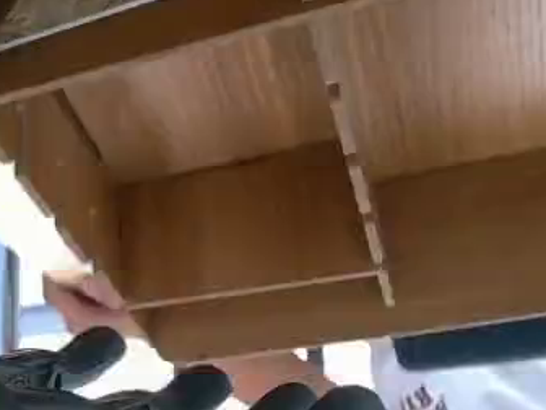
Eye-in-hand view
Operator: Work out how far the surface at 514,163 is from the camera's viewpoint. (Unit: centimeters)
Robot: Its depth is about 28.7 cm.
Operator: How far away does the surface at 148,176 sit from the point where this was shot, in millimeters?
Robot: Around 293 mm.
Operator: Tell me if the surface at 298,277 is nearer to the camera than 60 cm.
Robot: Yes.
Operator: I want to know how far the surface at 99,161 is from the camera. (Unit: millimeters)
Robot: About 277 mm from the camera.
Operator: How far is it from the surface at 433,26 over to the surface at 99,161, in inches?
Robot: Around 5.3 in, point to point.
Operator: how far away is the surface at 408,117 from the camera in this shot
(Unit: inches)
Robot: It's 10.6 in away.
